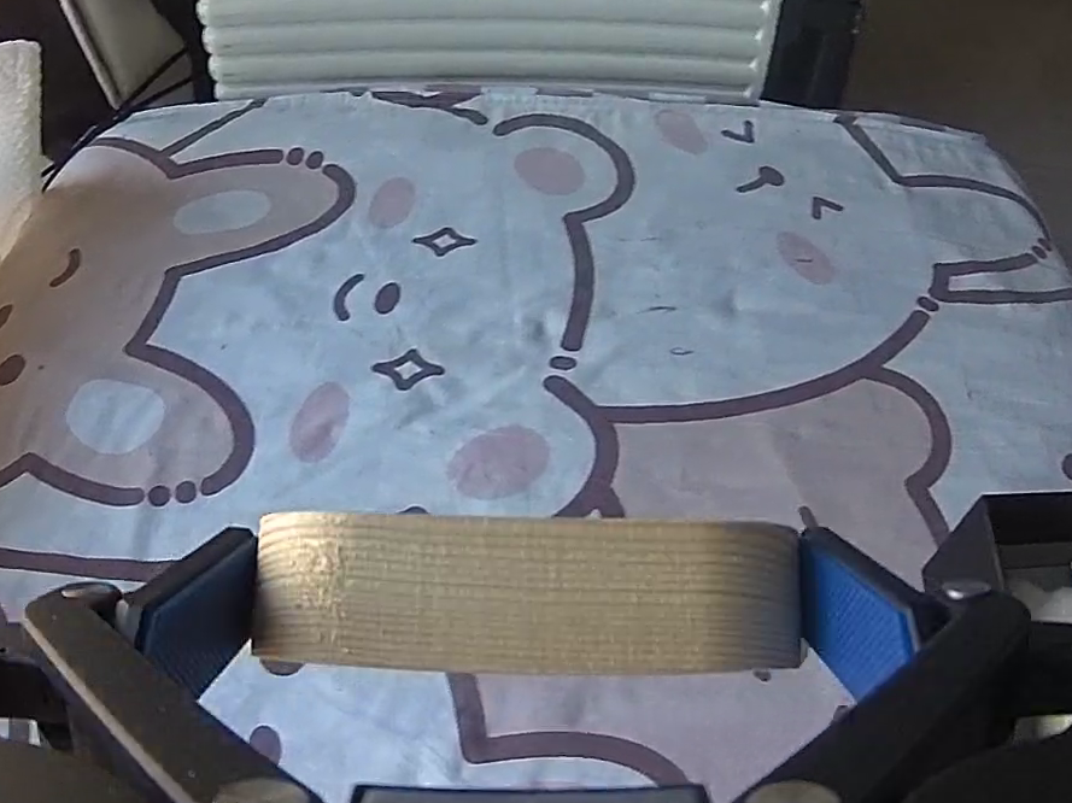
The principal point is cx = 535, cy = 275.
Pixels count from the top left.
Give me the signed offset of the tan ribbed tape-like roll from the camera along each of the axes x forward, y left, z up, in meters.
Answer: [0.117, -0.001, -0.036]
